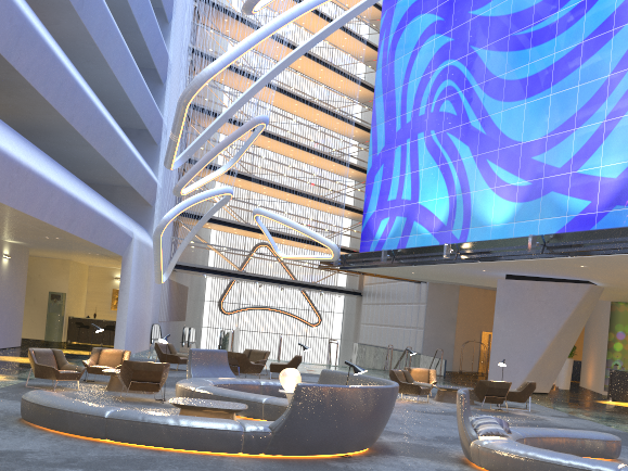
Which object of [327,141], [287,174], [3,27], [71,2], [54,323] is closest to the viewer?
[3,27]

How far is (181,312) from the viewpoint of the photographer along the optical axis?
54183 millimetres

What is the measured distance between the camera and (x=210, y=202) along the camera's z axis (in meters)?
48.0

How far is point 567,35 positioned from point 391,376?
40.7 ft

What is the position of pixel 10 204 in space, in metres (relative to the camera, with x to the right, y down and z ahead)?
(-5.83, -0.60, 18.22)

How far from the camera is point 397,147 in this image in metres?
40.6

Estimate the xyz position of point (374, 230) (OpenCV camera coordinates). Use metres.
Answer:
(2.59, -0.19, 41.79)

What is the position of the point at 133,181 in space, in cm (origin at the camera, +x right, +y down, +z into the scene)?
(-637, -190, 3389)

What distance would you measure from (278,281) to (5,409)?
39298 mm

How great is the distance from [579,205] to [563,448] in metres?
14.2

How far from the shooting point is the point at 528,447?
12.3 m

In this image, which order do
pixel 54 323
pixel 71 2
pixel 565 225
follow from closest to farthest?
pixel 71 2 → pixel 565 225 → pixel 54 323

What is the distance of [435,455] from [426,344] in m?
33.8

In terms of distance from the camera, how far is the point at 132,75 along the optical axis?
30.7m

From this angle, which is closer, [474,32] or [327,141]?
[474,32]

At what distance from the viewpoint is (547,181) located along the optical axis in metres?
29.9

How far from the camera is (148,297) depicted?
38280 mm

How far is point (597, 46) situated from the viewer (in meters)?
28.5

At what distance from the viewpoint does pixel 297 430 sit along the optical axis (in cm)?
1204

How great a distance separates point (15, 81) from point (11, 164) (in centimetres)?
603

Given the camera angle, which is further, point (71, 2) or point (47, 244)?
point (47, 244)

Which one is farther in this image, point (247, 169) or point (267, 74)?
point (247, 169)

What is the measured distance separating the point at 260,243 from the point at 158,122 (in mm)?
22671
